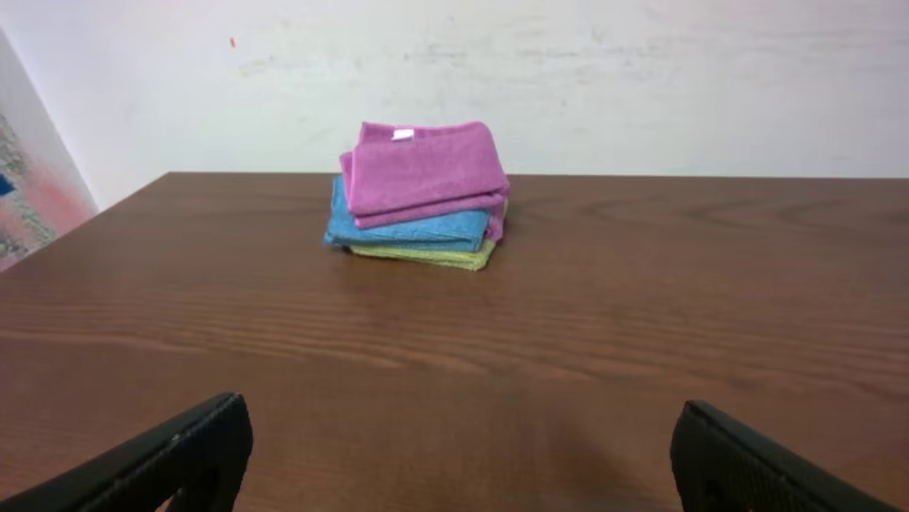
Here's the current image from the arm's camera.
Q1. By how much should the gripper move forward to bring its tips level with the cloth located at (449, 232)? Give it in millimeters. Number only.
A1. 306

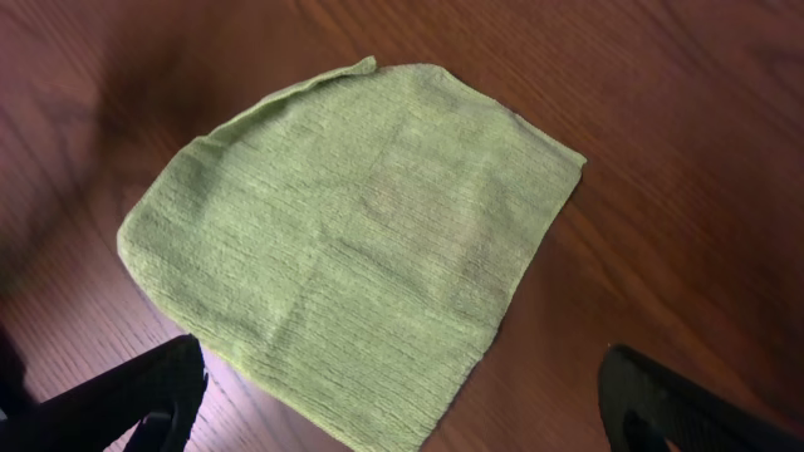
Q2. By how much should the gripper move forward to bring its tips level with the cloth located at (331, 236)? Give it in millimeters. Number only.
A2. 227

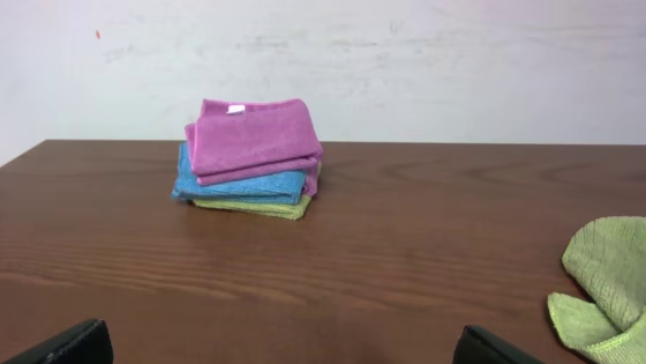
Q3. By how much should the gripper move forward to bring its tips level with the cloth located at (601, 327)? Give it in millimeters. Number only.
A3. 144

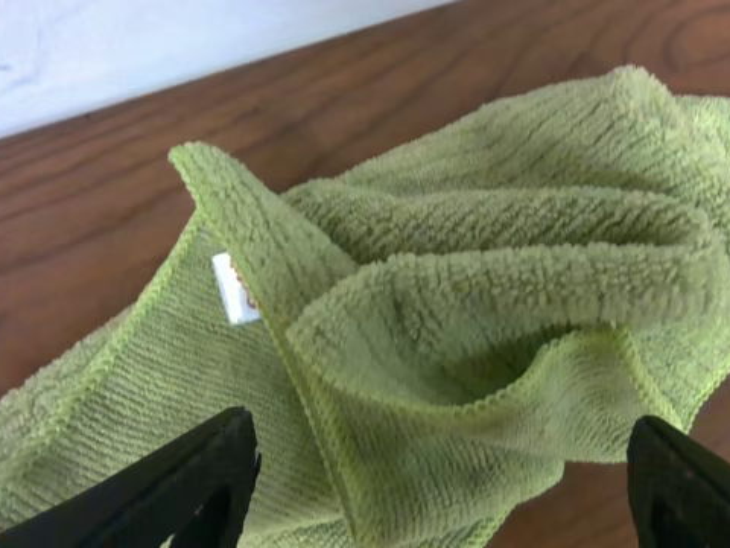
Q4. By how much should the gripper move forward to bring its tips level with the cloth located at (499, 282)? Give it in millimeters. Number only.
A4. 31

